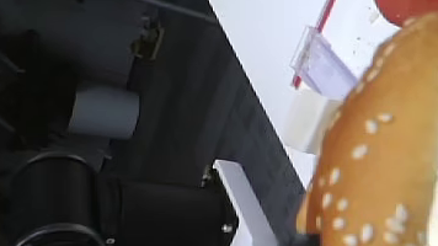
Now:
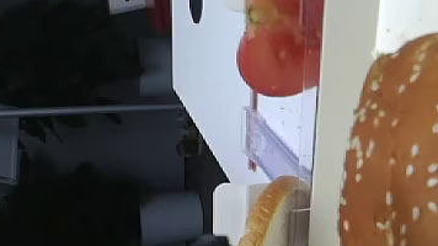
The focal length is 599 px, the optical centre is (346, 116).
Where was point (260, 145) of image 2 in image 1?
[316, 66]
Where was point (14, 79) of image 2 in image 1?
out of view
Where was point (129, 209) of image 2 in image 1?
[64, 91]
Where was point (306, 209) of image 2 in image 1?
hidden
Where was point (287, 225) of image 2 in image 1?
hidden
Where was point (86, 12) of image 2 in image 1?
out of view
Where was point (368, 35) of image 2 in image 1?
out of view
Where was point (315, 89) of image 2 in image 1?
out of view
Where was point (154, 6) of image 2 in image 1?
out of view
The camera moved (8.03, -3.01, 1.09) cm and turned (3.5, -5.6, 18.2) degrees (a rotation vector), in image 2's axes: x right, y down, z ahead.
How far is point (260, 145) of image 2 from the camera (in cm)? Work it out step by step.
Match in image 1: (316, 66)
Lens distortion: small
Corrected for the turn = (316, 66) rotated by (-3.5, 5.6, -18.2) degrees = (365, 105)
Parallax in x = 365 - 260 = 105 px
Pixels from centre = 365 - 346 = 19 px
Depth = (focal length * move right - pixels from centre * move ahead) / parallax = (599 * 8.03 - 19 * 1.09) / 105 = (4809.97 - 20.71) / 105 = 4789.26 / 105 = 45.6 cm
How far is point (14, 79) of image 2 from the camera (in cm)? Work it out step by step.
Match in image 1: out of view, so can't triangulate
Depth by eye ~ 299.0 cm
